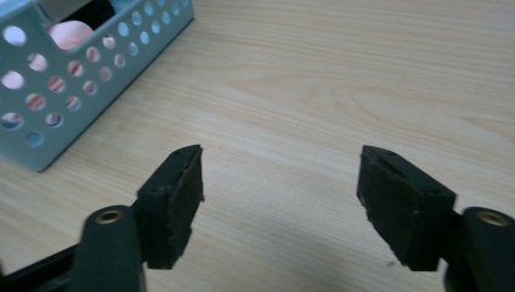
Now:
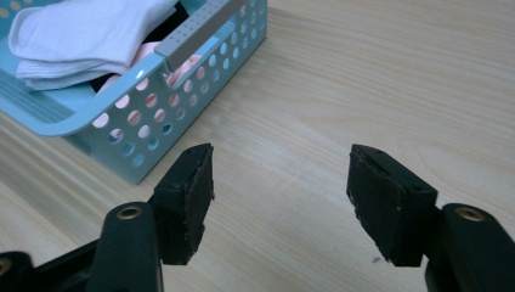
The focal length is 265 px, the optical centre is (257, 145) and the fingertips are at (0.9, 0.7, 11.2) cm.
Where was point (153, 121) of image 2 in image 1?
[47, 90]
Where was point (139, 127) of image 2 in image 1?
[24, 94]
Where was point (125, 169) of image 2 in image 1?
[16, 149]
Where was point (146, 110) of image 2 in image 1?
[31, 73]
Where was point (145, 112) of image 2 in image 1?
[30, 76]
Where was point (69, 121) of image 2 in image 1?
out of view
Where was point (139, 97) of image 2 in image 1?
[15, 54]
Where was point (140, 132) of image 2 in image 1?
[27, 101]
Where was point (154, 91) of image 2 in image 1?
[39, 51]
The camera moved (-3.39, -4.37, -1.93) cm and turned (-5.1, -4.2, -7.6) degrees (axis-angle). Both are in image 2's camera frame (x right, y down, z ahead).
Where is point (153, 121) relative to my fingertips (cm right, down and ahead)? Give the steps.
Same point in image 1: (47, 90)
Lens distortion: small
Corrected for the turn = (47, 90) rotated by (5.1, 4.2, 7.6) degrees = (82, 43)
Parallax in y = 43 - 121 = -78 px
Pixels from centre = 43 - 145 = -102 px
Depth = (focal length * move down - pixels from centre * move ahead) / parallax = (265 * (-4.37) - (-102) * (-1.93)) / (-78) = (-1158.05 - 196.86) / (-78) = -1354.91 / (-78) = 17.4 cm
Right of the camera = (x - centre x) * depth / focal length = (153 - 257) * 17.4 / 265 = -6.8 cm
Down from the camera = (y - centre y) * depth / focal length = (121 - 145) * 17.4 / 265 = -1.6 cm
From the fingertips = (right, down, depth) - fingertips = (-6.8, -1.6, 17.4) - (0.9, 0.7, 11.2) = (-7.7, -2.3, 6.2) cm
Between the fingers? no
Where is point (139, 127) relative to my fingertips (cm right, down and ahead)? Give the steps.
Same point in image 1: (24, 94)
Lens distortion: small
Corrected for the turn = (24, 94) rotated by (5.1, 4.2, 7.6) degrees = (61, 44)
Parallax in y = 44 - 127 = -83 px
Pixels from centre = 44 - 145 = -101 px
Depth = (focal length * move down - pixels from centre * move ahead) / parallax = (265 * (-4.37) - (-101) * (-1.93)) / (-83) = (-1158.05 - 194.93) / (-83) = -1352.98 / (-83) = 16.3 cm
Right of the camera = (x - centre x) * depth / focal length = (139 - 257) * 16.3 / 265 = -7.3 cm
Down from the camera = (y - centre y) * depth / focal length = (127 - 145) * 16.3 / 265 = -1.1 cm
From the fingertips = (right, down, depth) - fingertips = (-7.3, -1.1, 16.3) - (0.9, 0.7, 11.2) = (-8.2, -1.8, 5.1) cm
Between the fingers? no
